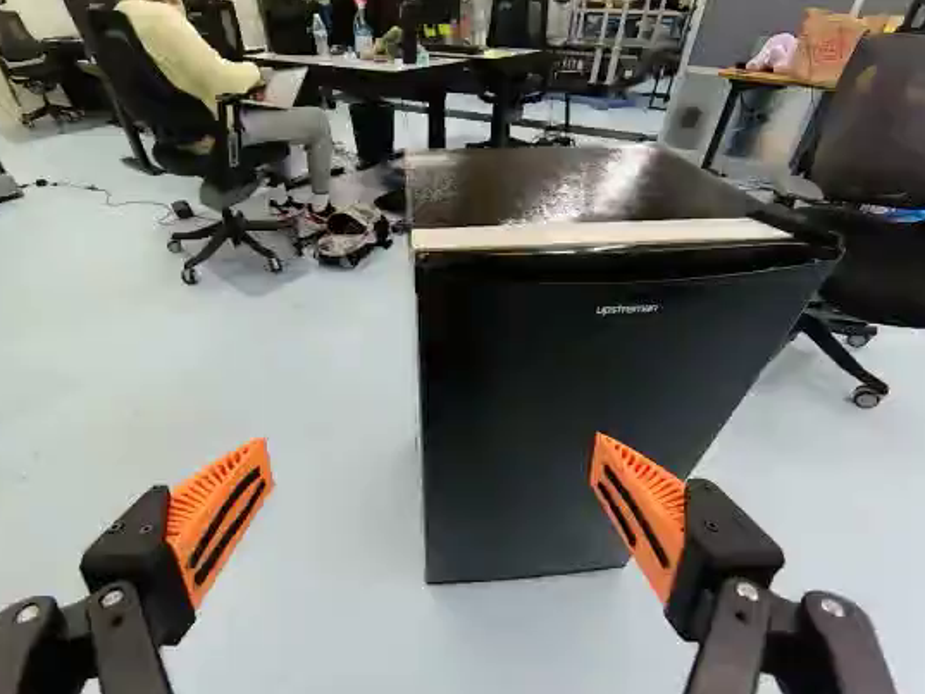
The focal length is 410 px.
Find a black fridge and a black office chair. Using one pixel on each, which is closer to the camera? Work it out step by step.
Black fridge: at (596, 393), depth ≈ 54.7 cm
Black office chair: at (894, 126), depth ≈ 113.0 cm
Comparison: 54.7 < 113.0
Closer to the camera: black fridge
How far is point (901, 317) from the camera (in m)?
1.070
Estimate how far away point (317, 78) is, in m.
1.838
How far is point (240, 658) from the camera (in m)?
0.808
